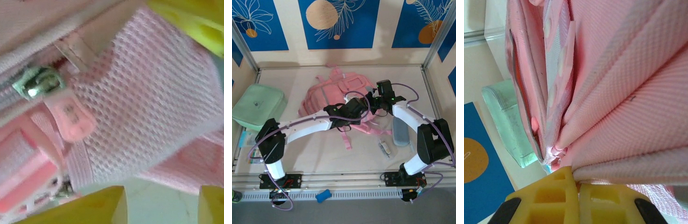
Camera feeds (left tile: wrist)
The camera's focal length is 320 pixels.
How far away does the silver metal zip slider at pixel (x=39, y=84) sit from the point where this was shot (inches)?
4.2 in

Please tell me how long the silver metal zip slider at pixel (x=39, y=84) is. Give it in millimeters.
15 mm

